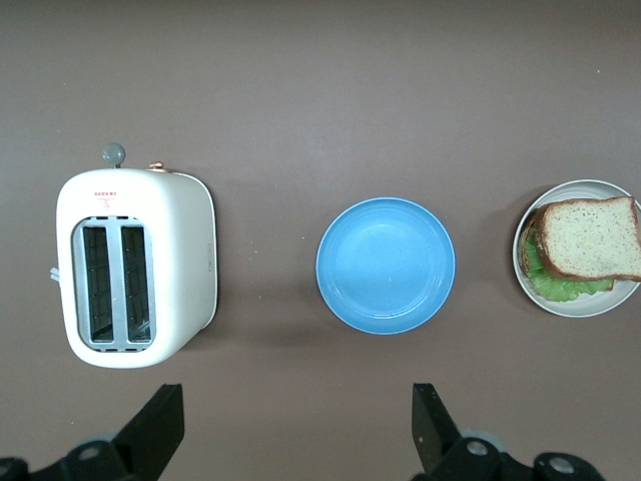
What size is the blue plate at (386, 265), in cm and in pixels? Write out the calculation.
True size: about 20.0 cm
Edge pixels: (316, 266), (455, 266)
Apparent size = 455 - 316 = 139 px
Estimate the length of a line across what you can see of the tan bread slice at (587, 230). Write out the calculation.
True size: about 10.7 cm
Edge pixels: (587, 199), (587, 280)
Apparent size = 280 - 199 = 81 px
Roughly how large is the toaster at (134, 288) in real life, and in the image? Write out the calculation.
True size: about 22.0 cm
Edge pixels: (134, 168), (134, 367)
Apparent size = 367 - 168 = 199 px
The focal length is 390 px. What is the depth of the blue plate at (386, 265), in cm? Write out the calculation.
Distance from the camera = focal length * true size / apparent size = 390 * 20.0 / 139 = 56.1 cm
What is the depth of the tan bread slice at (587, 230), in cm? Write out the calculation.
Distance from the camera = focal length * true size / apparent size = 390 * 10.7 / 81 = 51.5 cm
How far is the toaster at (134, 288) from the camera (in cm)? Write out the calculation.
Distance from the camera = focal length * true size / apparent size = 390 * 22.0 / 199 = 43.1 cm
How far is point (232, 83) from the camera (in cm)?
55.3
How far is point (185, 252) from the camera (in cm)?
45.1
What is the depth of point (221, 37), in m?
0.55
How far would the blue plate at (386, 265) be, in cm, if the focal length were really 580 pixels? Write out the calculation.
Distance from the camera = focal length * true size / apparent size = 580 * 20.0 / 139 = 83.5 cm
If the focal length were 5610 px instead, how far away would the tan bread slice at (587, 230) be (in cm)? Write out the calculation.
Distance from the camera = focal length * true size / apparent size = 5610 * 10.7 / 81 = 741.1 cm
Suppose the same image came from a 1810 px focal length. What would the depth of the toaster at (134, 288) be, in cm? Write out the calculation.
Distance from the camera = focal length * true size / apparent size = 1810 * 22.0 / 199 = 200.1 cm
